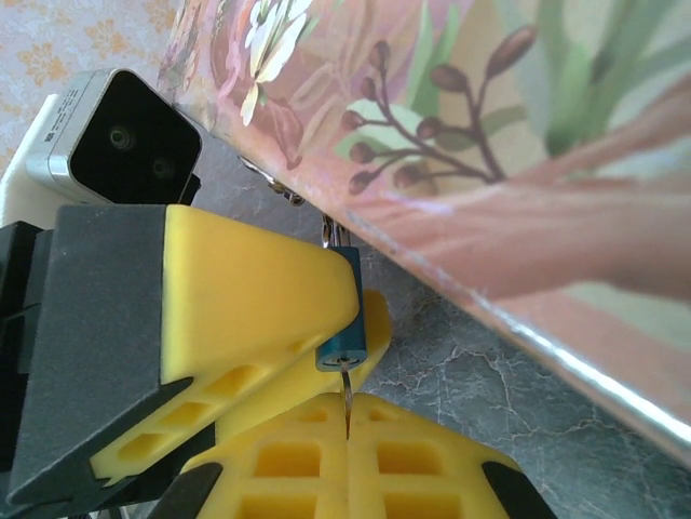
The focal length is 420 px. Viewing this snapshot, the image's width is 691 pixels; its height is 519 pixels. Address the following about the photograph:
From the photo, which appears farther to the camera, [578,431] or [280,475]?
[578,431]

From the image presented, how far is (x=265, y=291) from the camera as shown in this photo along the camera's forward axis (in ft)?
0.258

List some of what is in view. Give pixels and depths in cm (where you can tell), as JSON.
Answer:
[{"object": "padlock", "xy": [343, 347], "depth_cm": 9.2}, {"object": "tin", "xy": [486, 141]}, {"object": "key", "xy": [348, 398], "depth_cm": 8.7}]

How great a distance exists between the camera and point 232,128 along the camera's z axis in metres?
0.100

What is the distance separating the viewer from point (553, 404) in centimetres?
11.0

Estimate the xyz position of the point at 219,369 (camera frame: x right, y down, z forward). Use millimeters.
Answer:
(-22, 19, 71)

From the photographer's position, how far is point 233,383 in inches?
3.26

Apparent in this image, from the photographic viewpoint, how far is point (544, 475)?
10.8 centimetres

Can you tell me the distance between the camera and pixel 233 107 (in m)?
0.100

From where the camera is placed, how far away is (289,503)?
0.060 m

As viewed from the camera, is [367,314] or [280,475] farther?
[367,314]

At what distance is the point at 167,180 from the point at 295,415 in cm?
10.9

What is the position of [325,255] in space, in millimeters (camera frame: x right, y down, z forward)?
(-5, 0, 88)

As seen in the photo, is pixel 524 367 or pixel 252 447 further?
pixel 524 367

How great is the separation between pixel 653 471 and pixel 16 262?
151mm

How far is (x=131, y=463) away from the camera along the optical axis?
0.269ft

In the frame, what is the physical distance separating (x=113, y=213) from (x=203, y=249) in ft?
0.074

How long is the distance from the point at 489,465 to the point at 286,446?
3.3 centimetres
